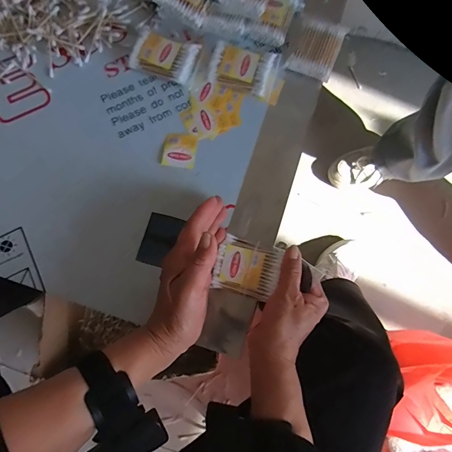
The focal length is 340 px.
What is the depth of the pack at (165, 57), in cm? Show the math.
Edge pixels: (134, 45), (194, 65)
True size ≈ 8.2 cm
Apparent size = √((194 − 134)² + (65 − 45)²) = 63 px
Distance from the camera = focal length × true size / apparent size = 340 × 8.2 / 63 = 44.3 cm
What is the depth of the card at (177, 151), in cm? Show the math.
Edge pixels: (162, 151), (196, 151)
True size ≈ 4.3 cm
Apparent size = 196 − 162 = 34 px
Distance from the camera = focal length × true size / apparent size = 340 × 4.3 / 34 = 43.0 cm
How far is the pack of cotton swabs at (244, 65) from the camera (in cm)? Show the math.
Edge pixels: (210, 61), (276, 77)
True size ≈ 8.6 cm
Apparent size = √((276 − 210)² + (77 − 61)²) = 68 px
Distance from the camera = focal length × true size / apparent size = 340 × 8.6 / 68 = 43.0 cm
